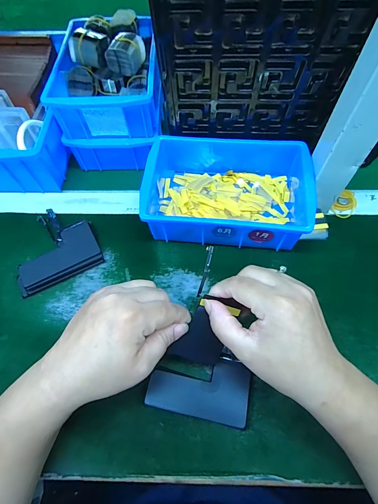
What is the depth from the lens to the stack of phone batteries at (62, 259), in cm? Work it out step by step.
Opposite edges: (17, 278), (98, 241)
Real size across the line of sight ≈ 11.4 cm
Size in pixels = √((98 − 17)² + (278 − 241)²) = 89 px
Focal length ≈ 290 px
Distance from the camera = focal length × real size ÷ size in pixels = 290 × 11.4 ÷ 89 = 37.1 cm
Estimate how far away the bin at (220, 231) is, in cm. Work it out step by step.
Opposite edges: (140, 190), (317, 198)
Real size across the line of sight ≈ 23.4 cm
Size in pixels = √((317 − 140)² + (198 − 190)²) = 177 px
Distance from the camera = focal length × real size ÷ size in pixels = 290 × 23.4 ÷ 177 = 38.3 cm
